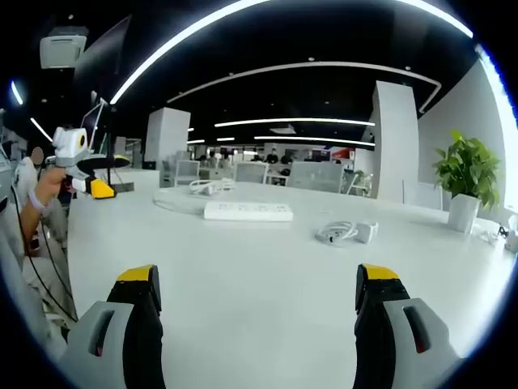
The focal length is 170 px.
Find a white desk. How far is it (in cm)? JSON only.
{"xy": [267, 267], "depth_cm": 19.7}
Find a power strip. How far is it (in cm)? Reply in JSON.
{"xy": [248, 211], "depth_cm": 37.4}
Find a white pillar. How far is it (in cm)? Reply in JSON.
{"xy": [395, 142], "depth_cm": 182.1}
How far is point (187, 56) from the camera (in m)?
1.96
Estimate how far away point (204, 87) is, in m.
3.07
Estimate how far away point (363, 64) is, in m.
1.51
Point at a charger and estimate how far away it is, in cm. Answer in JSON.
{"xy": [366, 232], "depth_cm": 27.2}
